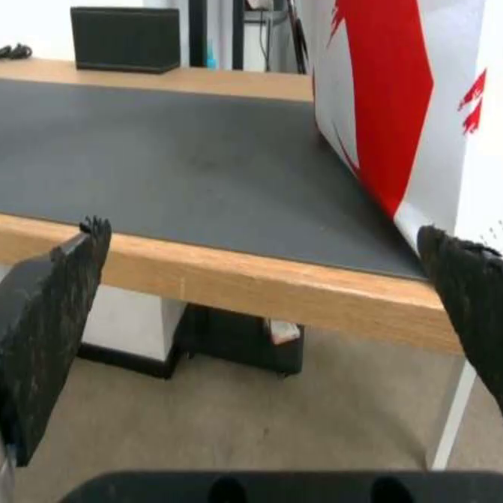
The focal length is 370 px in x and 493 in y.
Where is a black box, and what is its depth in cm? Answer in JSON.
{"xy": [115, 39], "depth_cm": 75.4}
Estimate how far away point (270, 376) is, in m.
1.297
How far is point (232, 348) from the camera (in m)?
1.307
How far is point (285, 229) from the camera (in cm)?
24.7
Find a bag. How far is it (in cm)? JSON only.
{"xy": [452, 67], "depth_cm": 17.0}
